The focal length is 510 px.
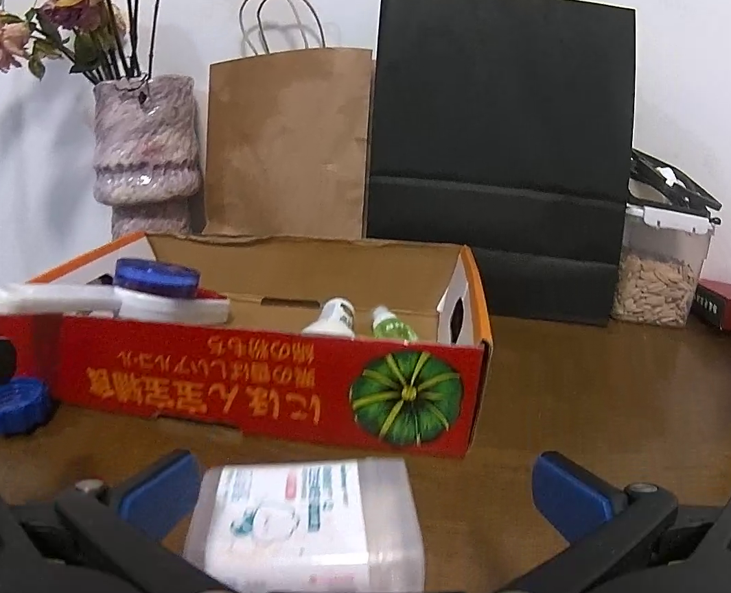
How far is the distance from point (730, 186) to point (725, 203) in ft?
0.080

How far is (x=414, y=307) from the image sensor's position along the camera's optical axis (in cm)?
47.9

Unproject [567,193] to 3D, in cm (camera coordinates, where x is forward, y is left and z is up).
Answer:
(45.1, -19.0, 10.0)

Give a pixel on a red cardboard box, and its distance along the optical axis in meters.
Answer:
[257,380], 0.268 meters

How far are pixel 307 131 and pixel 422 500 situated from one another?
0.408m

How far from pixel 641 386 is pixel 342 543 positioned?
0.300m

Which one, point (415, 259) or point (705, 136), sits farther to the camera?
point (705, 136)

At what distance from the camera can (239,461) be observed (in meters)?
0.260

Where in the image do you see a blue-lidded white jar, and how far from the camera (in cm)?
(158, 282), 33.3 cm

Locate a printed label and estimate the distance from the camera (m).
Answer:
(309, 522), 0.165 m

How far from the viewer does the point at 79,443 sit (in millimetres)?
262

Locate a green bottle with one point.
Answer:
(390, 325)

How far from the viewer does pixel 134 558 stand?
2.41 inches

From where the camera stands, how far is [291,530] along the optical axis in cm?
16.0

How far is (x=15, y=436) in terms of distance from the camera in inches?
10.22

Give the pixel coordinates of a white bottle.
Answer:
(329,315)

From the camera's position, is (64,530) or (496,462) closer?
(64,530)

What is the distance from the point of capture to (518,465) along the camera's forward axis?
0.870ft

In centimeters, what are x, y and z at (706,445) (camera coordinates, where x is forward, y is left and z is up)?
(27.4, -22.8, -9.5)

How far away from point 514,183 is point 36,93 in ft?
2.358

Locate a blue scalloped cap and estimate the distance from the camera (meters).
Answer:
(11, 404), 0.264 meters

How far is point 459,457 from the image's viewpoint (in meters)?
0.271

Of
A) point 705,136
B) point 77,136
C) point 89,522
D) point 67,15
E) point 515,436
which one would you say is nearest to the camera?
point 89,522
